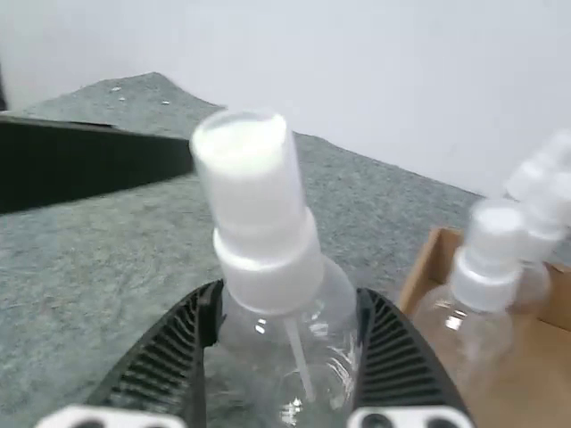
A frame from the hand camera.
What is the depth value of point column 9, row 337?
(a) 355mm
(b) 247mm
(b)

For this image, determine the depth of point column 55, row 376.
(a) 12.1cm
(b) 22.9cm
(b)

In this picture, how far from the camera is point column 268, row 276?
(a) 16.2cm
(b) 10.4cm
(b)

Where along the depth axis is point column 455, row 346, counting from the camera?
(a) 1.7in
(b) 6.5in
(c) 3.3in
(b)

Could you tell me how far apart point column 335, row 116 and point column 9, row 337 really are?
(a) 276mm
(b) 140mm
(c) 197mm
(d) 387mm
(d)

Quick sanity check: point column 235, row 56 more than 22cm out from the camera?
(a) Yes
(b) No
(a)

